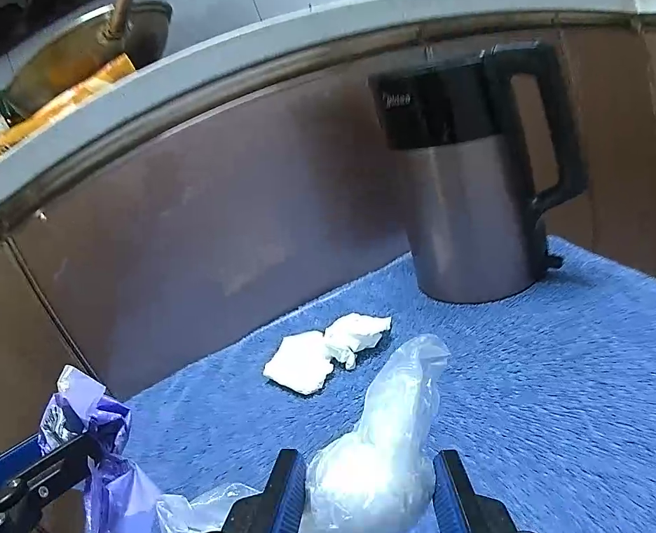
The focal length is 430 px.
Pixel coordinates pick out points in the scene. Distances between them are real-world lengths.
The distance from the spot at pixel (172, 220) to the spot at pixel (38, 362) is 0.247 m.
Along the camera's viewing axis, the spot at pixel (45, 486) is 0.136 m out.
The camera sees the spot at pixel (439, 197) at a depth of 0.394 m.
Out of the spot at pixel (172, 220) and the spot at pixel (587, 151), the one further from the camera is the spot at pixel (587, 151).
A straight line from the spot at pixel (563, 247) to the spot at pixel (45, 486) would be 0.524 m long.
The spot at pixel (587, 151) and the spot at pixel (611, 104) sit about 0.135 m from each other.
